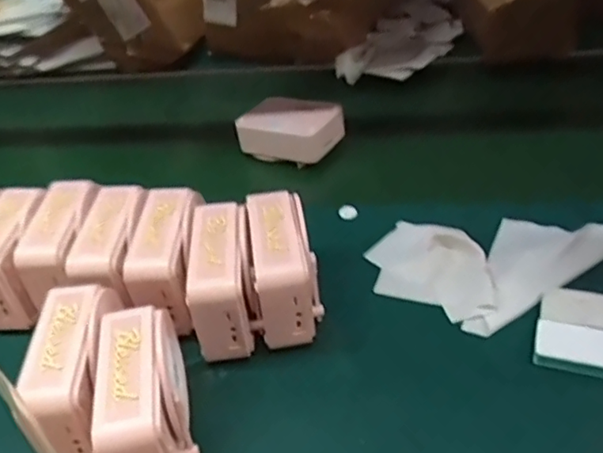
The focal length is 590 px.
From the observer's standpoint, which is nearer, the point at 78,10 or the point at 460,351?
the point at 460,351

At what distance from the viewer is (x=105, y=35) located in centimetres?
103.9

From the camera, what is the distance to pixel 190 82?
1.083m

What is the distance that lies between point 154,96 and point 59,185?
1.869ft

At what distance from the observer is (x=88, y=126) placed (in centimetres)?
125.8

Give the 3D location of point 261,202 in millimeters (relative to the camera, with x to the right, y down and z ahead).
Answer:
(-38, -23, 560)

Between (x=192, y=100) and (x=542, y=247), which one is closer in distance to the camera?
(x=542, y=247)

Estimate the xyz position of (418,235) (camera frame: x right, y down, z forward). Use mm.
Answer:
(122, 10, 618)

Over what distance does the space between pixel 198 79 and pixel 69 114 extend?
1.166 ft

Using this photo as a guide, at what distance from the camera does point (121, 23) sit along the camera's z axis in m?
1.006

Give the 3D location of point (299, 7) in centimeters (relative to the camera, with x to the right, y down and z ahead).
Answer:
(-0.3, -33.9, 91.6)

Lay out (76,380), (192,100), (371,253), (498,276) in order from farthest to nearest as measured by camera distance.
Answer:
(192,100)
(371,253)
(498,276)
(76,380)

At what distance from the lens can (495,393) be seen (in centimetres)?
48.5

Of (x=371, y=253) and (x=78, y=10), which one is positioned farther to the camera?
(x=78, y=10)

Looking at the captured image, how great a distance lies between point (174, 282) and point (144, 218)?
80 mm

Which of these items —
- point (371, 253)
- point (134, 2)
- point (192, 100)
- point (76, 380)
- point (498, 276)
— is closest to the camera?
point (76, 380)

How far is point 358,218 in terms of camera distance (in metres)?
0.696

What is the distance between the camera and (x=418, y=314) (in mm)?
558

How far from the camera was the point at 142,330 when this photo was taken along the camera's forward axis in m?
0.454

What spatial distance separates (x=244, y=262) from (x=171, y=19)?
0.655 m

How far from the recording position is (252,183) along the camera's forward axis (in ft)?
2.834

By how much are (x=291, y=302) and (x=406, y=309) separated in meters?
0.125

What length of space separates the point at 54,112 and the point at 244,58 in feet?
1.575
